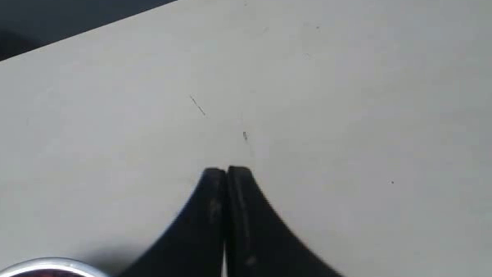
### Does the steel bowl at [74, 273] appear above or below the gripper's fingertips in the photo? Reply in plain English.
In the photo, the steel bowl at [74, 273] is below the gripper's fingertips.

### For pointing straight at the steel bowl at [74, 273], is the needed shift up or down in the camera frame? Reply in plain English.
In this camera frame, the fingers aim at the steel bowl once they move down.

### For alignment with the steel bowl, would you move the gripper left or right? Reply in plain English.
To grasp the steel bowl, the jaws have to slide left.

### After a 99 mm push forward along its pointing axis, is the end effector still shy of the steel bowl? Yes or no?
yes

